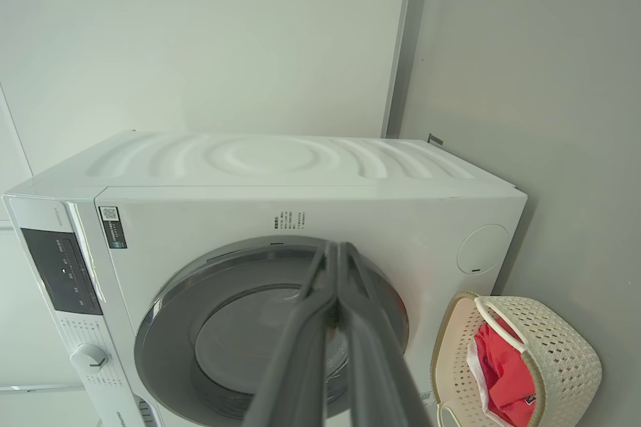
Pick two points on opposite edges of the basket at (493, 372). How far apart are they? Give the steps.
True size ≈ 28.6 cm
Opposite edges: (431, 369), (600, 379)
Apparent size = √((600 - 431)² + (379 - 369)²) = 169 px
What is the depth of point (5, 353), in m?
1.15
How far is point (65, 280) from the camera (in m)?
0.44
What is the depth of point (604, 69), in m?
0.43
